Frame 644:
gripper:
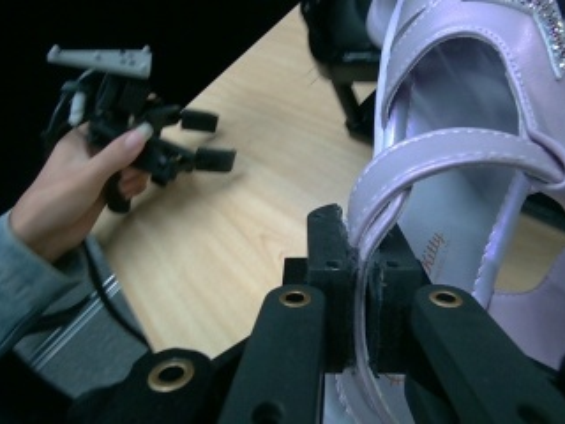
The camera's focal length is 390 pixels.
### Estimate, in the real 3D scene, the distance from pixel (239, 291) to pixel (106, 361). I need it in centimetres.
124.6 centimeters

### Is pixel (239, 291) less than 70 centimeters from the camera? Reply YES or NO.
YES

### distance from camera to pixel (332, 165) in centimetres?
34.6 centimeters

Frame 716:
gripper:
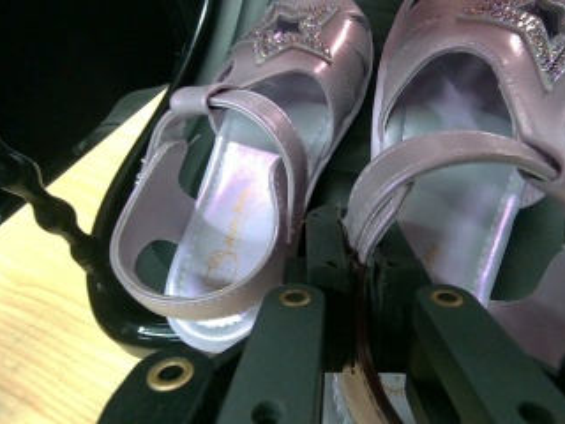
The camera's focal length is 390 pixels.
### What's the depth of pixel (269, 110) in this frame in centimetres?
14.5 centimeters

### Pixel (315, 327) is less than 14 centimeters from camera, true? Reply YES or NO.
YES

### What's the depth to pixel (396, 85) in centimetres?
12.7 centimeters

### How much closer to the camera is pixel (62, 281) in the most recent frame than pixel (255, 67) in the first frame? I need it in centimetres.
15.5 centimeters

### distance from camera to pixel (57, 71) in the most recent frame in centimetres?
131.2 centimeters

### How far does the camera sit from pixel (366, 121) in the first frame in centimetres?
33.5 centimeters

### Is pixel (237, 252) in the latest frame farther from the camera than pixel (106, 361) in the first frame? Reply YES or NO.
NO

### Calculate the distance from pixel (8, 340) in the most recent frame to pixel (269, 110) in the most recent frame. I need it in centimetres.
32.3 centimeters

